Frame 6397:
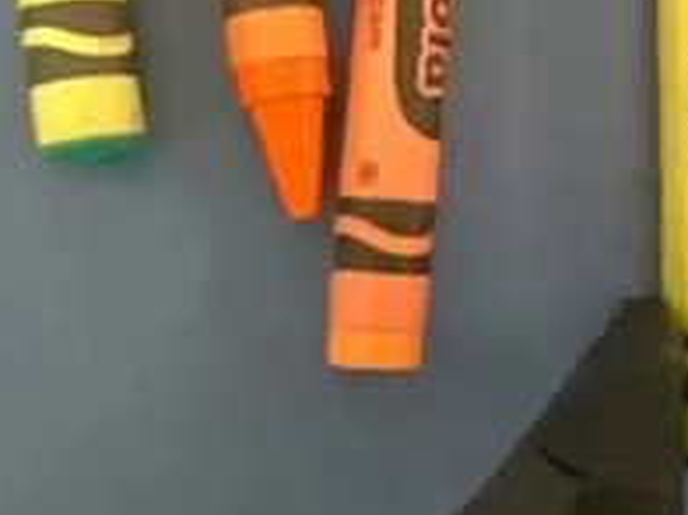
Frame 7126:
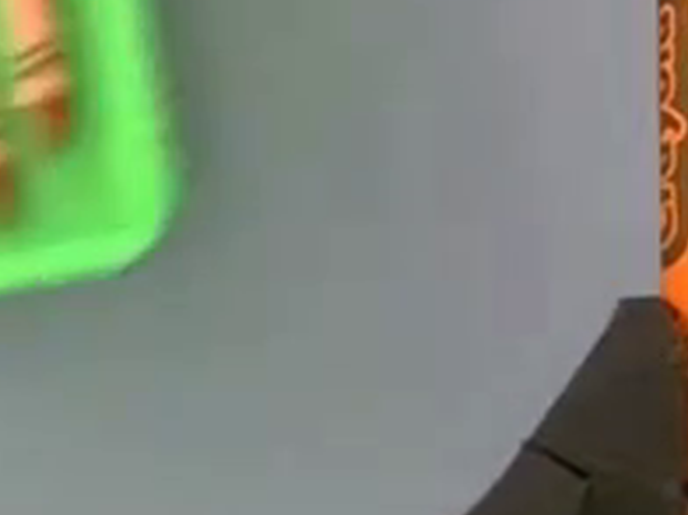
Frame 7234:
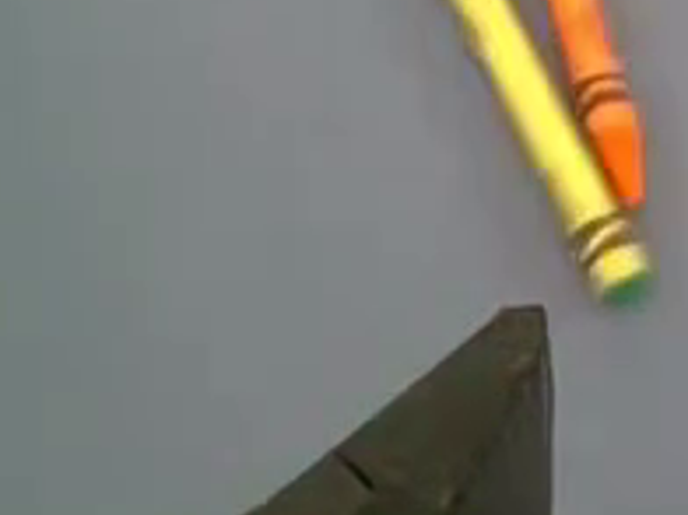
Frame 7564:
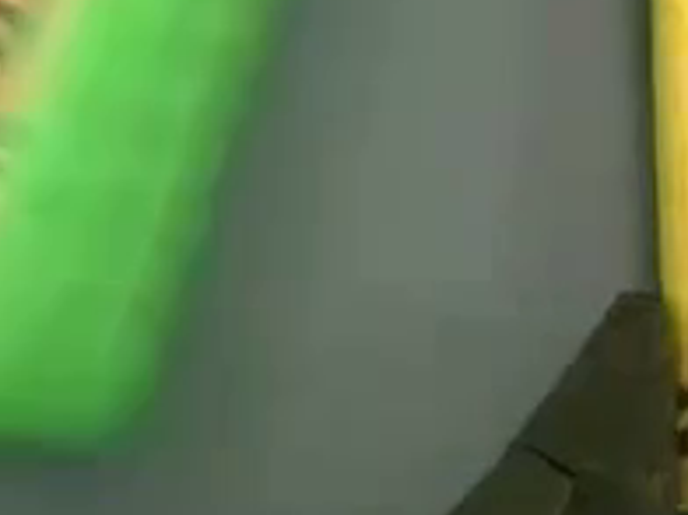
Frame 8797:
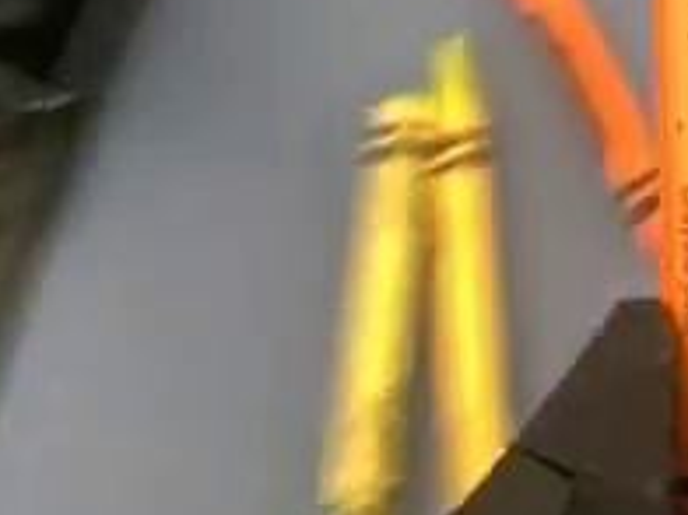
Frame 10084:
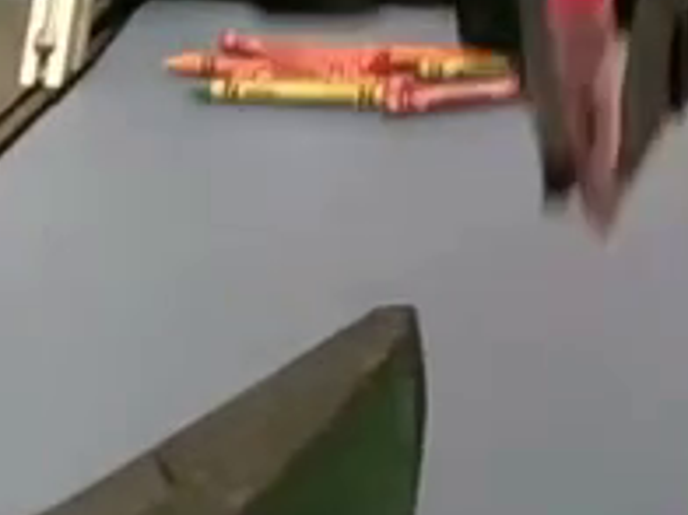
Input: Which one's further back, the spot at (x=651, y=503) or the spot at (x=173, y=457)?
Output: The spot at (x=651, y=503).
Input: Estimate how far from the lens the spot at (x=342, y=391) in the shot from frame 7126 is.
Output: 10.5 inches.
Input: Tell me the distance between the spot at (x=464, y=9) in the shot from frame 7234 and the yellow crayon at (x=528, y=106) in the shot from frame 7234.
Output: 1.0 inches.
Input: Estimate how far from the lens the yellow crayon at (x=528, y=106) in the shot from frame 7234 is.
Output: 7.6 inches.
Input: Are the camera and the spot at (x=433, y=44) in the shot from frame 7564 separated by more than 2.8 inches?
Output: Yep.
